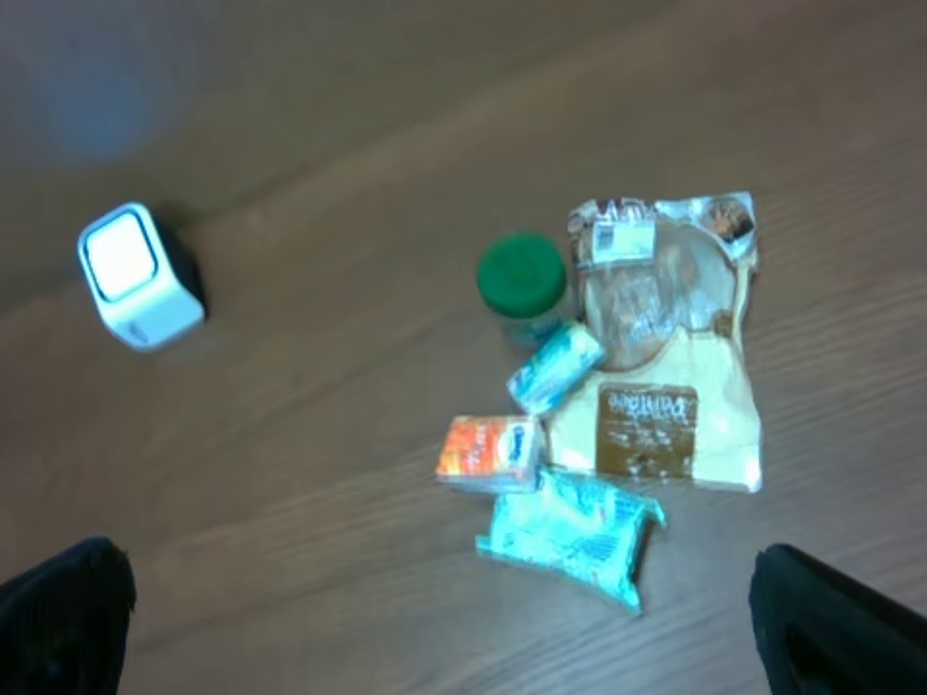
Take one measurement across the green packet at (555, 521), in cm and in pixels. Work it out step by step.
Real size ≈ 10.6 cm
Edge pixels: (498, 500), (639, 553)
Apparent size = sqrt((639 - 498)^2 + (553 - 500)^2) = 151 px
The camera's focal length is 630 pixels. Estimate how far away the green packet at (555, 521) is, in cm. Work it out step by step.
Depth = focal length * real size / apparent size = 630 * 10.6 / 151 = 44.2 cm
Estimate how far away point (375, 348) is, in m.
0.58
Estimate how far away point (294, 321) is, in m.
0.63
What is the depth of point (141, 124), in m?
0.63
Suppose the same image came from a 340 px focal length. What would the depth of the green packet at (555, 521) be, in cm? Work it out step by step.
Depth = focal length * real size / apparent size = 340 * 10.6 / 151 = 23.9 cm
